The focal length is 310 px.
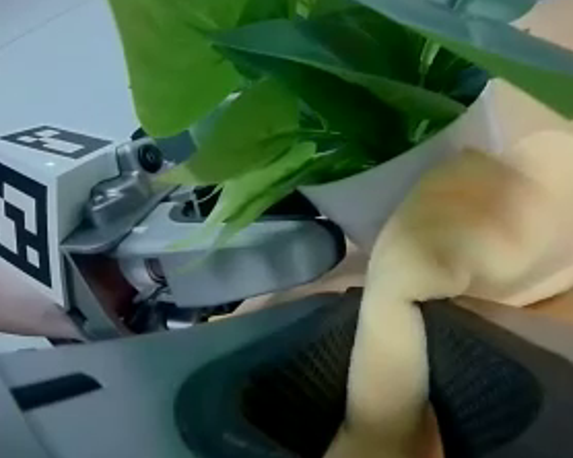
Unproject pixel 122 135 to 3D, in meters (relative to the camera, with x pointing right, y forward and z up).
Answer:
(-1.259, 2.305, 0.626)

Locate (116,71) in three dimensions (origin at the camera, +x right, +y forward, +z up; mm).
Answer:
(-1340, 2148, 1062)

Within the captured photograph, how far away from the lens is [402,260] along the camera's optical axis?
0.104 meters

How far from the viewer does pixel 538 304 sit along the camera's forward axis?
12.6cm

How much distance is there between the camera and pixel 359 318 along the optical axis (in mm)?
108

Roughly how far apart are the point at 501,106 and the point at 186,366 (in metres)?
0.342

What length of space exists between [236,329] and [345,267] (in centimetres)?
17.6

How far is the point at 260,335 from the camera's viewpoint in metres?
0.086

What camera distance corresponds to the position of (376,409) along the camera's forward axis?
9.9 centimetres

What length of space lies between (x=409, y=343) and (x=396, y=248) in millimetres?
32

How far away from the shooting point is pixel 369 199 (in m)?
0.119

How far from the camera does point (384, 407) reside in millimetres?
98

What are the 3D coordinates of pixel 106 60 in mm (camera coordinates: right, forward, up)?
(-1427, 2108, 1124)

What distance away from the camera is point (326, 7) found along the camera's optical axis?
0.339 feet

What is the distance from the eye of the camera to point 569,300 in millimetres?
111
